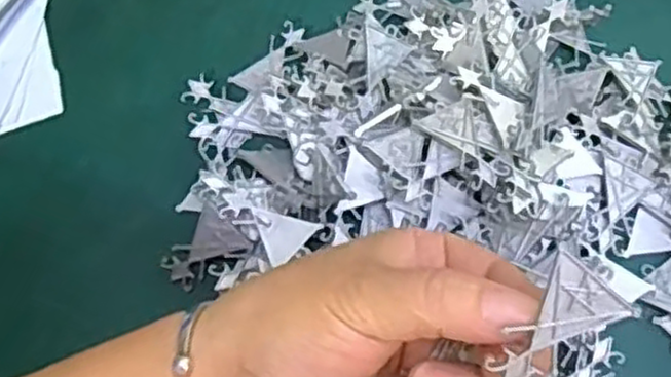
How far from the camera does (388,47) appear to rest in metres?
0.345

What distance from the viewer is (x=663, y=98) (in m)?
0.347

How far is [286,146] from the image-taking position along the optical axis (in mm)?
357

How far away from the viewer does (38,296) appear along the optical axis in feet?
1.208

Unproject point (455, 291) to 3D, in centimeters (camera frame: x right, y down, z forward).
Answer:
(3.6, 2.9, 22.6)

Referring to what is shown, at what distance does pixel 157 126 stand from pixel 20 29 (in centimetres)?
9.4

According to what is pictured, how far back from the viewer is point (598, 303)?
0.703 feet

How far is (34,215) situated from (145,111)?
0.070 m

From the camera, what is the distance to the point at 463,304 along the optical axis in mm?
225

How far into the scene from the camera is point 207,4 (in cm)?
39.4

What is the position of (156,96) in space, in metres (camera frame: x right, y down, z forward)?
(-0.088, -0.048, 0.385)

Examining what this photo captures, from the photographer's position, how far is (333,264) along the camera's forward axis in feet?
0.842

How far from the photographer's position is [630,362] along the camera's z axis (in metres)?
0.328

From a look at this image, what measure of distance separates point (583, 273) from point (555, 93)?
0.460 ft

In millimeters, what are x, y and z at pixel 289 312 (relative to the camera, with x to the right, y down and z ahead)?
(-13, 37, 246)
